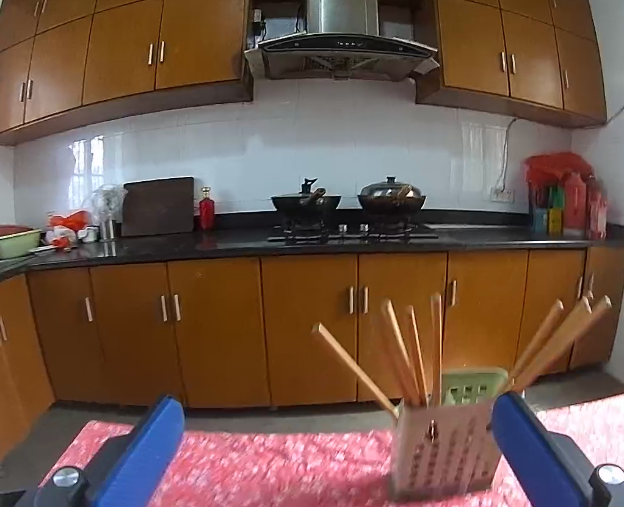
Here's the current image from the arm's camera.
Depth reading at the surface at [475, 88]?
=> approx. 157 centimetres
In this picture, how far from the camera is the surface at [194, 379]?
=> approx. 151 centimetres
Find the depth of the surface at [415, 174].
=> approx. 199 centimetres
